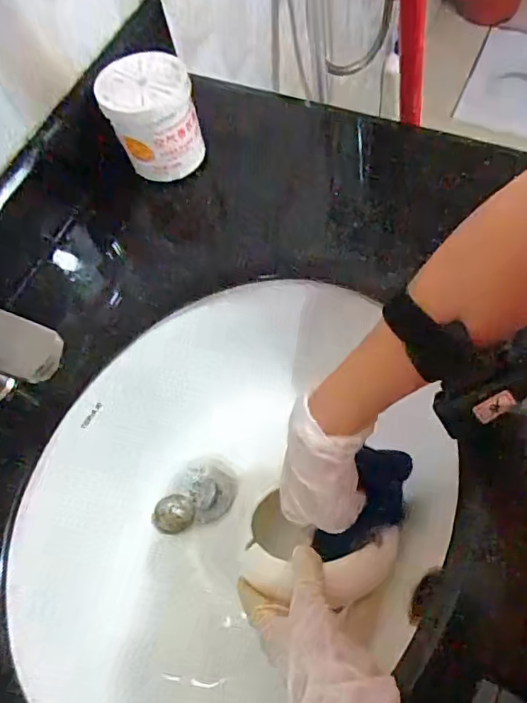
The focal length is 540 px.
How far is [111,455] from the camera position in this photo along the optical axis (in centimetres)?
50.2

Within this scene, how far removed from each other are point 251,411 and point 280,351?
0.238 ft

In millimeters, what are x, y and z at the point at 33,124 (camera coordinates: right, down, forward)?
(-182, -180, 486)

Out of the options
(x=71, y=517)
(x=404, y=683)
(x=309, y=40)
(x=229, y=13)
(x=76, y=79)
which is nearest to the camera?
(x=404, y=683)

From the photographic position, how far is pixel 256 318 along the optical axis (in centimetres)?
52.7

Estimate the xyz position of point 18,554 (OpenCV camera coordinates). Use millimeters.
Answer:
(-186, 157, 429)

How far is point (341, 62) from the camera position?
3.132 feet

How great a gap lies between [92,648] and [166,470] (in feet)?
0.566

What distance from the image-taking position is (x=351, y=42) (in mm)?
935

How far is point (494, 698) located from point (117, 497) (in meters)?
0.357

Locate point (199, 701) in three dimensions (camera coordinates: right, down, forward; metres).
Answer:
(-0.050, 0.268, 0.401)

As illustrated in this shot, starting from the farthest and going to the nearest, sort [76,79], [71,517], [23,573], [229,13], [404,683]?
[229,13] → [76,79] → [71,517] → [23,573] → [404,683]

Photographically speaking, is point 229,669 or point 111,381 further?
point 111,381

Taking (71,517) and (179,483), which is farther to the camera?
(179,483)

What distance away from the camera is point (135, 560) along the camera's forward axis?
492 millimetres

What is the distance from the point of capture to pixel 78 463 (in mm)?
482

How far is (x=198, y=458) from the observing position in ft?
1.848

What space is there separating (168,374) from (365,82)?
728mm

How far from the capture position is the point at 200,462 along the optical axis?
1.855 feet

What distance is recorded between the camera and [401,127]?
1.801 feet

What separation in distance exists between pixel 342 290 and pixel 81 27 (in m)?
0.324

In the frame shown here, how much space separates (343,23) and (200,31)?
0.929 feet

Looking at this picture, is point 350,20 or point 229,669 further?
point 350,20
